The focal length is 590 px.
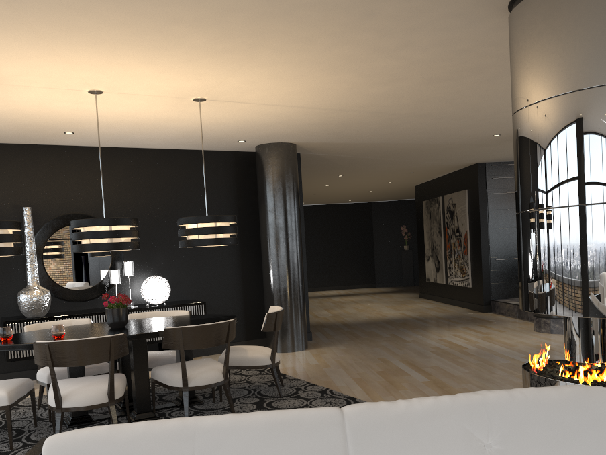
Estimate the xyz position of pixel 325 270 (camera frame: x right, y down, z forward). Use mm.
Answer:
(704, 1369, 18781)

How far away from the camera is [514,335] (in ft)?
26.3

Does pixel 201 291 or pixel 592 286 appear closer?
pixel 592 286

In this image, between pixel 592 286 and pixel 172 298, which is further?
pixel 172 298

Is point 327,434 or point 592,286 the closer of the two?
point 327,434

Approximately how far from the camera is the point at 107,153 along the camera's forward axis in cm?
738

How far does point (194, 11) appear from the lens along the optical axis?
3.53 m

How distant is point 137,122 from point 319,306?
27.1ft

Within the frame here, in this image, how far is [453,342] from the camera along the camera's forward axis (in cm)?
776

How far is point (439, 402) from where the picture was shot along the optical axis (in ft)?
6.46

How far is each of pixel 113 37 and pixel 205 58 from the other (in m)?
0.70

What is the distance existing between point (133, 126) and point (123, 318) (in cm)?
234

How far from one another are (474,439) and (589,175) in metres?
1.78

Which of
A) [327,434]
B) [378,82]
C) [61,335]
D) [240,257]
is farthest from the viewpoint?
[240,257]

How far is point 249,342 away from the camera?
8.11 m

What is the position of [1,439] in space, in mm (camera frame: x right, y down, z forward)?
(-2309, 1621, 4413)

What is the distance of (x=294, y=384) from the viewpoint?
5725 millimetres

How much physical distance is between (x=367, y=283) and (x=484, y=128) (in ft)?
38.3

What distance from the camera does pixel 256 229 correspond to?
327 inches

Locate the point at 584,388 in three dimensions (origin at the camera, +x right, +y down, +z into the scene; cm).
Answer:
(99, 57, 204)

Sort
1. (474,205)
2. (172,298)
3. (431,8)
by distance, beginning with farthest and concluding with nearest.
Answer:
(474,205) → (172,298) → (431,8)

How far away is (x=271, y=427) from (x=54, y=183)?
237 inches

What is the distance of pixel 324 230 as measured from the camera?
1883cm
